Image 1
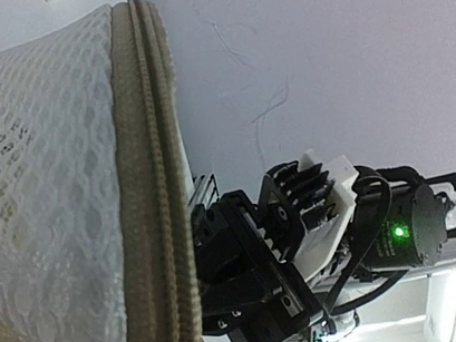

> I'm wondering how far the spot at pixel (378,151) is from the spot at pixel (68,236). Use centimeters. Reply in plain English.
Roughly 75.9cm.
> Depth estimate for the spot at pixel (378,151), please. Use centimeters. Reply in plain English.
Estimated at 75.3cm.
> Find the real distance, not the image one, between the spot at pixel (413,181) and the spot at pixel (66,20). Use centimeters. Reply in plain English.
~38.4cm
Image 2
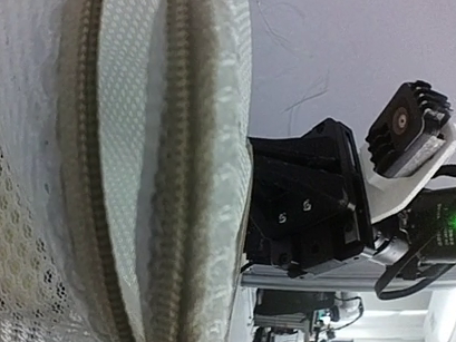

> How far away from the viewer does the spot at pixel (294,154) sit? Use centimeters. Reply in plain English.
Depth: 22.9cm.
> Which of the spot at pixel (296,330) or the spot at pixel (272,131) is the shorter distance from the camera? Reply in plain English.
the spot at pixel (272,131)
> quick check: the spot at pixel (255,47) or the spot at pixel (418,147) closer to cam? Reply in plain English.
I'd say the spot at pixel (418,147).
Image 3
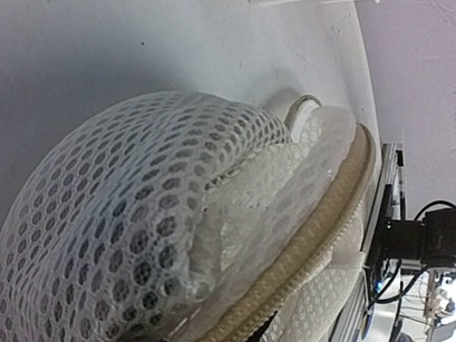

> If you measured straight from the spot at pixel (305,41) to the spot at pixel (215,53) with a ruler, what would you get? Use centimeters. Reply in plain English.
Roughly 14.6cm in a straight line.
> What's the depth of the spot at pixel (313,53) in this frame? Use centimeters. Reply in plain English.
33.3cm from the camera.
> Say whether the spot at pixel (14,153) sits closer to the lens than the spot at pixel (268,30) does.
Yes
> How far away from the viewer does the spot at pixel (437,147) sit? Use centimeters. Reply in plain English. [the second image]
It's 18.6cm away.
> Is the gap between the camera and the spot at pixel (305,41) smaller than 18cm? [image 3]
No
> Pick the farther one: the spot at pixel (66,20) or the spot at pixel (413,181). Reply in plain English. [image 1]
the spot at pixel (66,20)
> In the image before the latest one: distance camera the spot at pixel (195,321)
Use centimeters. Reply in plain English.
Estimated at 6.5cm.
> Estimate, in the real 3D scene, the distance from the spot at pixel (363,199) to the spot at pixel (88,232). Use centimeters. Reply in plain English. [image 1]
About 20.8cm apart.
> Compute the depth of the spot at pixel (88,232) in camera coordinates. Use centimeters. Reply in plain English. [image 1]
Roughly 8.2cm.
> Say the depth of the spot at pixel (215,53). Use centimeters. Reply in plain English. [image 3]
About 19.8cm from the camera.
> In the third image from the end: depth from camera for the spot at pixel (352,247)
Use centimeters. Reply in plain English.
24.8cm from the camera.
